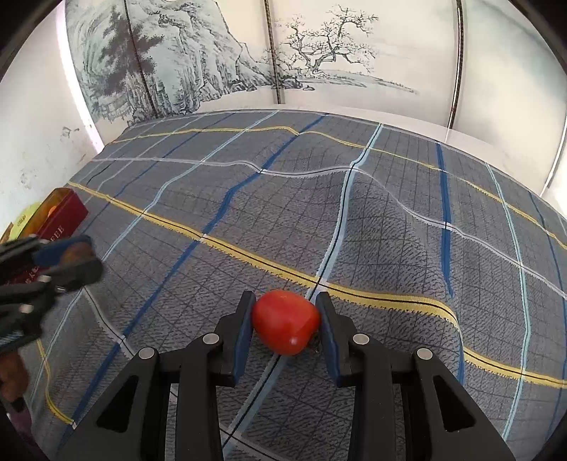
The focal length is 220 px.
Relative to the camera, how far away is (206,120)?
16.46 inches

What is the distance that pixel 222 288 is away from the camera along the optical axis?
143 mm

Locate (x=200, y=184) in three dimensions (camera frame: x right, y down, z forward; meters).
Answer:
(-0.095, -0.063, 0.228)

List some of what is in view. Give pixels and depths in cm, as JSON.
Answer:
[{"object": "red fruit", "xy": [286, 321], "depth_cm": 9.5}]

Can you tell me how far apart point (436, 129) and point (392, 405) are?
0.471 metres

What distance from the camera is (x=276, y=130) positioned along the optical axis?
1.024 feet

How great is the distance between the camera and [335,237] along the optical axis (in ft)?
0.522

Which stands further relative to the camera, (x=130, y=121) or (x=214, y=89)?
(x=130, y=121)

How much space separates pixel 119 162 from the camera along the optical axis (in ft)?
1.162

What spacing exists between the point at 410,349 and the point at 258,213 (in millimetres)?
152

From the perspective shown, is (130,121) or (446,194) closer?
(446,194)

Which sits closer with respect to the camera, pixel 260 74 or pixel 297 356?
pixel 297 356

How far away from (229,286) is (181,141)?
0.339 metres

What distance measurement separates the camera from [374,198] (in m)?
0.154

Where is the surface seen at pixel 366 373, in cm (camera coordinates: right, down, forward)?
(2.7, 4.4, 5.9)

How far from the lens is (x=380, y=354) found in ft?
0.220

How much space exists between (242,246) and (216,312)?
55 mm

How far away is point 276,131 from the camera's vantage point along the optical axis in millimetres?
308
